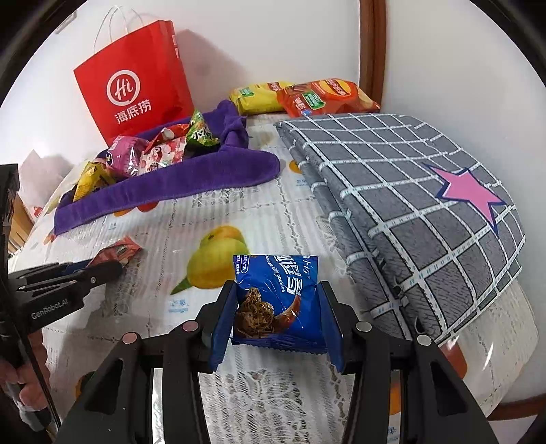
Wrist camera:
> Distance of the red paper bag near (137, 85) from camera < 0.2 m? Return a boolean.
False
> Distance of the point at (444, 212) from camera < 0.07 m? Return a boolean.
False
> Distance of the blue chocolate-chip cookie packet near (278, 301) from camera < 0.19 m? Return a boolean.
True
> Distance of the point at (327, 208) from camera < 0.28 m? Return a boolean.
True
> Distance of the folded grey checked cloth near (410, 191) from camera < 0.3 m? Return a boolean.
True
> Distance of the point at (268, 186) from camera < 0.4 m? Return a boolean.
True
